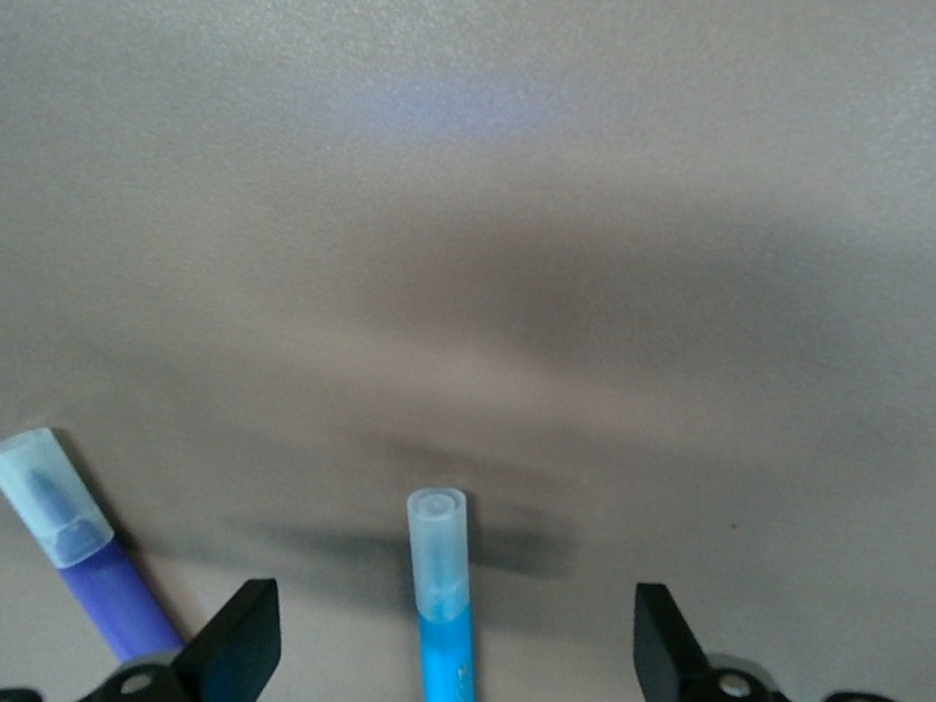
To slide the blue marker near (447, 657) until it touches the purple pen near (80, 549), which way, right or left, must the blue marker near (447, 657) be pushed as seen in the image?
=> left
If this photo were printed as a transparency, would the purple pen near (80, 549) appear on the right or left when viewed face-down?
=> right
